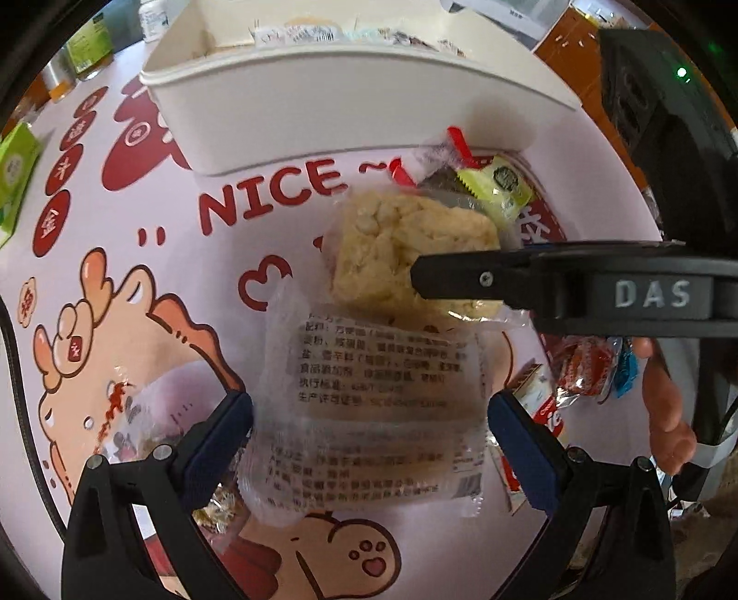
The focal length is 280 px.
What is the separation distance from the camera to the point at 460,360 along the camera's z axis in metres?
0.111

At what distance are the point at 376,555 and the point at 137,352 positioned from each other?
0.567 feet

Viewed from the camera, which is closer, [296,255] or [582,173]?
[296,255]

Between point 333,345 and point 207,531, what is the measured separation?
0.428 ft

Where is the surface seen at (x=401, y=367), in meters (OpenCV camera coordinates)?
(0.012, 0.019, 0.100)

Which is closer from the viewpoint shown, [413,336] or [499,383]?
[413,336]

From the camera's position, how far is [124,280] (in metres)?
0.120

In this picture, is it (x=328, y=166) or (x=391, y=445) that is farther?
(x=328, y=166)

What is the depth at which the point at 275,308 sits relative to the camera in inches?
5.18

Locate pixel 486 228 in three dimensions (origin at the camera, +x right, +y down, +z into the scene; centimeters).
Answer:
(6.0, -4.2, 12.9)

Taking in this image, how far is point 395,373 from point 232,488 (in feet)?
0.338

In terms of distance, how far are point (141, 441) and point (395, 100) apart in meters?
0.235

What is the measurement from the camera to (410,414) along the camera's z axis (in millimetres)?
95

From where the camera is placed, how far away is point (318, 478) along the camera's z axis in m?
0.080

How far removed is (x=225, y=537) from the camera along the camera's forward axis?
0.335 feet

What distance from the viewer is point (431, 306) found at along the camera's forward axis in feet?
0.410

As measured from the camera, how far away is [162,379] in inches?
4.56

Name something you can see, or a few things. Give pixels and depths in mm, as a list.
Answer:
- pink cartoon mat (194, 286): 131 mm
- white bin (351, 106): 126 mm
